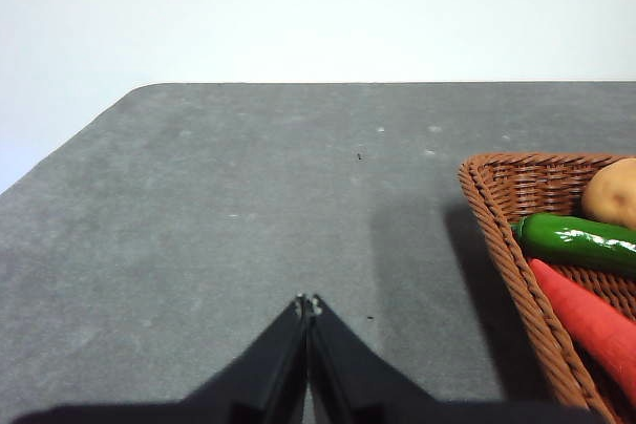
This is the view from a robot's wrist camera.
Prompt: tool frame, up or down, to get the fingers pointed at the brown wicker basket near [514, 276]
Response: down

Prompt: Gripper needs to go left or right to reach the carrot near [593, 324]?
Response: right

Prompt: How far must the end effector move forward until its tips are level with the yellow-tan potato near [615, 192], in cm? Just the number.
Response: 20.2

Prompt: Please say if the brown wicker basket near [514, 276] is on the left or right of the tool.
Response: right

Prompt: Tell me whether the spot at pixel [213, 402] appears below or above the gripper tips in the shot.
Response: below

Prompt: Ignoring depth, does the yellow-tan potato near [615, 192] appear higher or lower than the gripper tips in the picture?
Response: higher

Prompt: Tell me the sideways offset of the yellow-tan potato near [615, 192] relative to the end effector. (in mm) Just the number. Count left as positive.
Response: -205

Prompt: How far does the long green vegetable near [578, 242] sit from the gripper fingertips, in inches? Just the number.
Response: 10.3

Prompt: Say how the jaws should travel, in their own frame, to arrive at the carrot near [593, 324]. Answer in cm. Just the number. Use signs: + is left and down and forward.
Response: [-14.5, 6.8, 10.5]

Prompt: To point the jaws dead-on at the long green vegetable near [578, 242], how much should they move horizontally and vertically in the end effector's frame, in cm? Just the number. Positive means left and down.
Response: [-17.6, 5.7]

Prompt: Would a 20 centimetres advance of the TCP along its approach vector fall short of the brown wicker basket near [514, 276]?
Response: nope

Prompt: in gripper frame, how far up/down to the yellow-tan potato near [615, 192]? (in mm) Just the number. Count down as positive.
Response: 28

